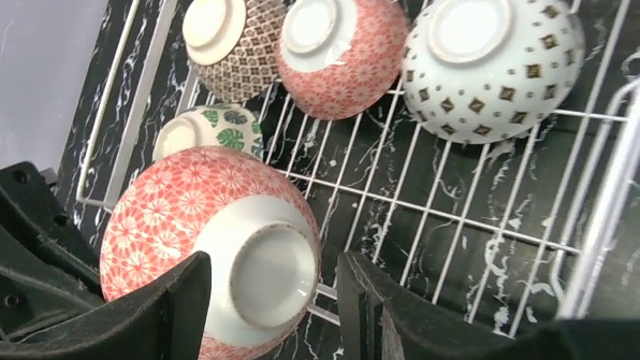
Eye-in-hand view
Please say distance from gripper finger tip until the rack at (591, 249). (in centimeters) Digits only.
20.6
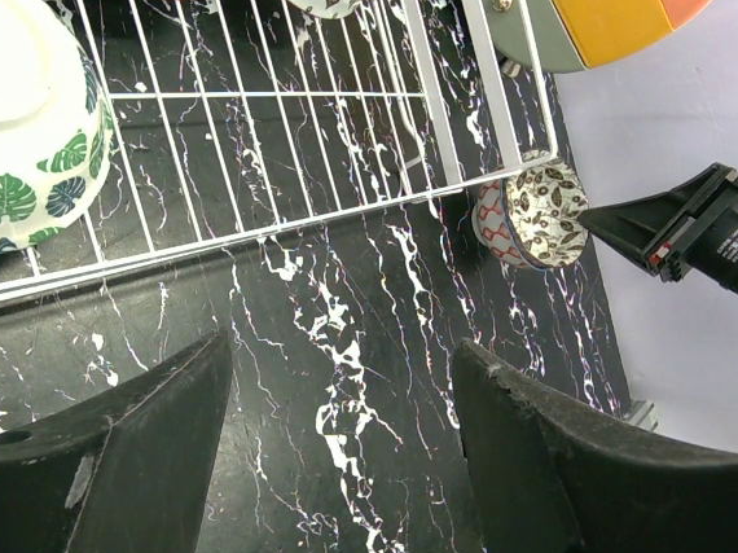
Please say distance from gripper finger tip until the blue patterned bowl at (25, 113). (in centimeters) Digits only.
13.3
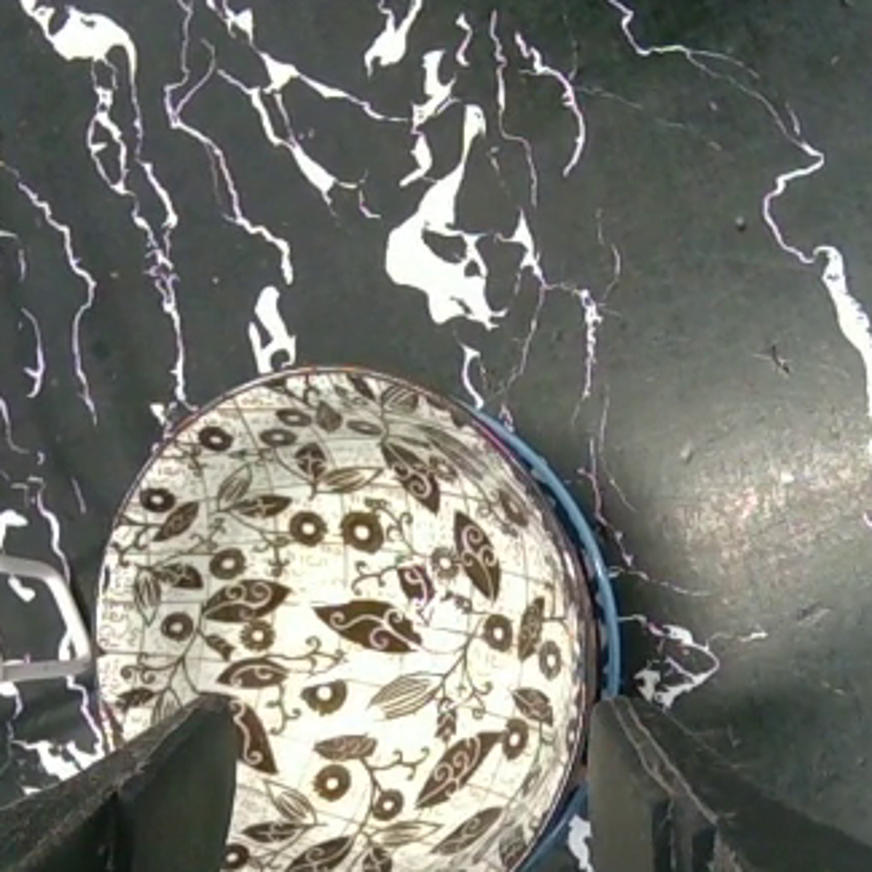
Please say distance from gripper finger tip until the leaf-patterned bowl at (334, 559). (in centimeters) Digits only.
11.5
